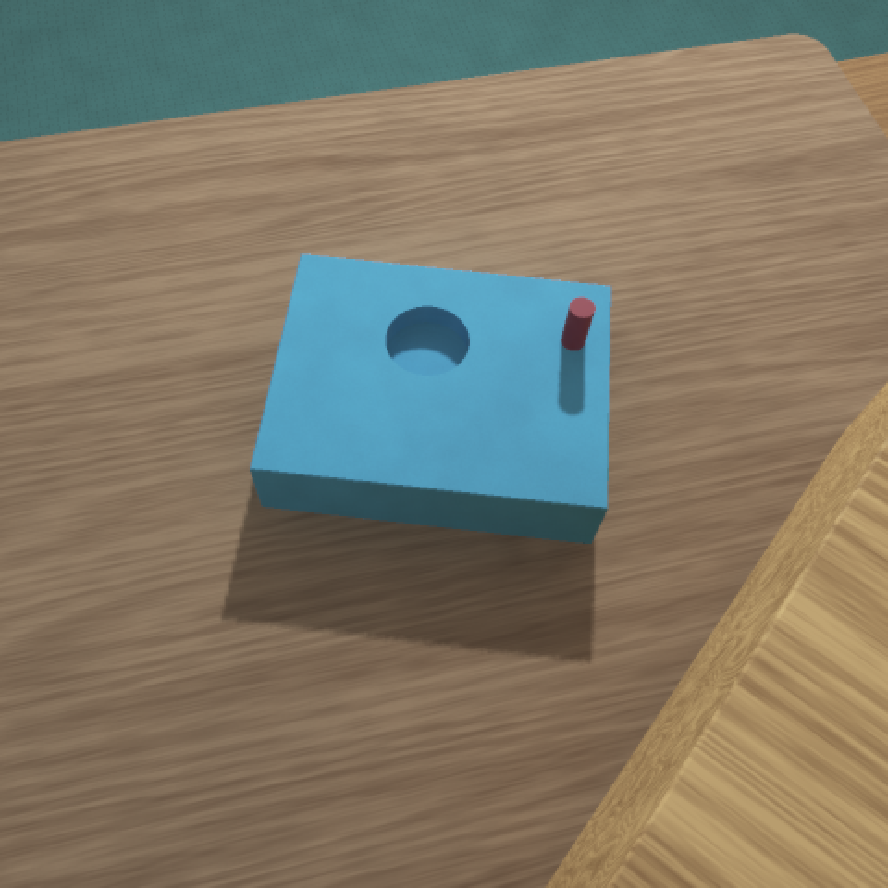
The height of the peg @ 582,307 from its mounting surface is 0.8 inches.
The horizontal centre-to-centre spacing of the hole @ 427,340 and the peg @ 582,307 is 2.2 inches.
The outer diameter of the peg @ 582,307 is 0.4 inches.
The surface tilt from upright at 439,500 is 1°.
